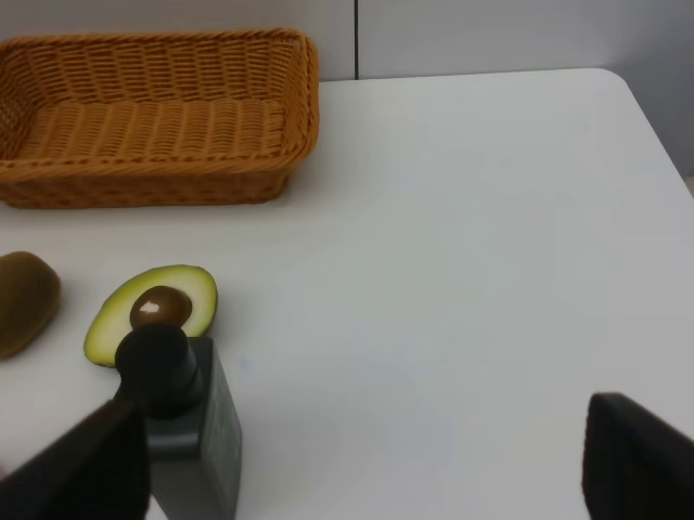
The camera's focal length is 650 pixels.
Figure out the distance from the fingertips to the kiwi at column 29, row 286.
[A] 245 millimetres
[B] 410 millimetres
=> [B] 410 millimetres
